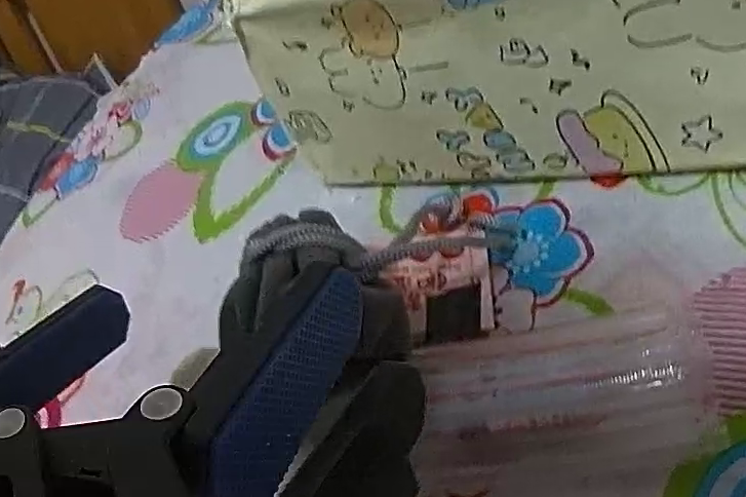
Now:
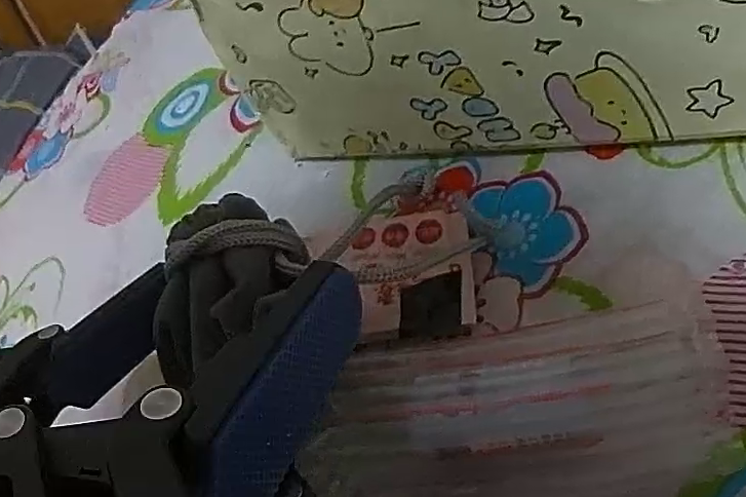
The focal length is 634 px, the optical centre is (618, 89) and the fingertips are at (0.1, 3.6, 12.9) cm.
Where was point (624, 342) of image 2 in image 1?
[626, 339]
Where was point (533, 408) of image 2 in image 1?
[545, 392]
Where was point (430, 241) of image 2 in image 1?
[453, 257]
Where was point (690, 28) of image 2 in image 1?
[683, 71]
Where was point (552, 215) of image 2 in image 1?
[562, 235]
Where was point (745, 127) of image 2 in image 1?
[733, 159]
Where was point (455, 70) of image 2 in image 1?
[477, 106]
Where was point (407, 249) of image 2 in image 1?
[433, 263]
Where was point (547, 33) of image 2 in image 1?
[559, 75]
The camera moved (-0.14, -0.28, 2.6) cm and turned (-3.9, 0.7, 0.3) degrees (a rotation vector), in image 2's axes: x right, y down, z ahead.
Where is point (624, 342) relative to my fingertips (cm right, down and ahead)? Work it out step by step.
Match in image 1: (626, 339)
Lens distortion: small
Corrected for the turn = (626, 339) rotated by (3.9, -0.7, -0.3) degrees = (619, 290)
Shift in y = 290 − 342 = -52 px
Pixels from centre = 290 − 89 = 201 px
Depth = (focal length × move down − pixels from centre × move ahead) ÷ shift = (634 × (-0.28) − 201 × 2.6) ÷ (-52) = (-177.52 − 522.6) ÷ (-52) = -700.12 ÷ (-52) = 13.5 cm
Right of the camera ≈ 0.1 cm
Down from the camera ≈ 5.7 cm
Offset = (right, down, depth) − fingertips = (0.1, 5.7, 13.5) − (0.1, 3.6, 12.9) = (0.0, 2.1, 0.6) cm
Between the fingers? no
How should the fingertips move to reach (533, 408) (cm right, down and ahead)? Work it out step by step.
Match in image 1: (545, 392)
Lens distortion: noticeable, but triangulation still works here
Corrected for the turn = (545, 392) rotated by (3.9, -0.7, -0.3) degrees = (541, 341)
Shift in y = 341 − 408 = -67 px
Pixels from centre = 341 − 89 = 252 px
Depth = (focal length × move down − pixels from centre × move ahead) ÷ shift = (634 × (-0.28) − 252 × 2.6) ÷ (-67) = (-177.52 − 655.2) ÷ (-67) = -832.72 ÷ (-67) = 12.4 cm
Right of the camera ≈ -1.8 cm
Down from the camera ≈ 6.9 cm
Offset = (right, down, depth) − fingertips = (-1.8, 6.9, 12.4) − (0.1, 3.6, 12.9) = (-1.9, 3.3, -0.5) cm
Between the fingers? no
